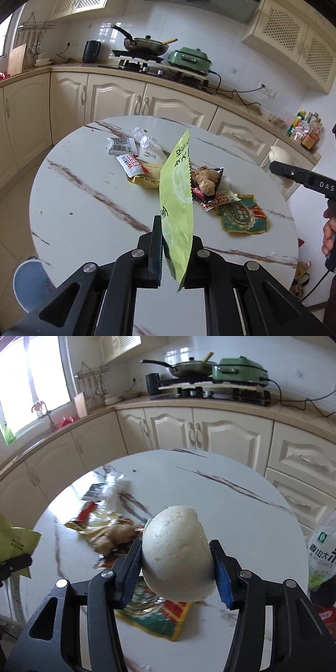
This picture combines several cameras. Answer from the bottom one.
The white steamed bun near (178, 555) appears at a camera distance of 9.2 centimeters.
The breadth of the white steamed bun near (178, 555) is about 4.6 centimeters.
